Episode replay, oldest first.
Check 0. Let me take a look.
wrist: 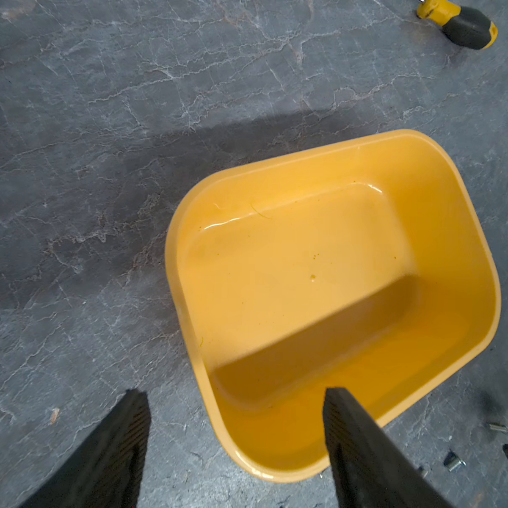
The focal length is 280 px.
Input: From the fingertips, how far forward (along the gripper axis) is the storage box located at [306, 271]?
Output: Estimated 5.7 inches.
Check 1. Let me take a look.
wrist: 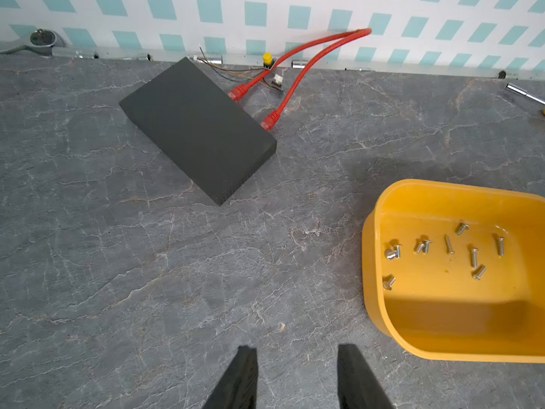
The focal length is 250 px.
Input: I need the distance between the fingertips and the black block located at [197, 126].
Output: The black block located at [197, 126] is 10.8 inches away.
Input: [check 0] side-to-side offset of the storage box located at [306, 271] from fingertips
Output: Roughly 2.5 inches to the right for the storage box located at [306, 271].
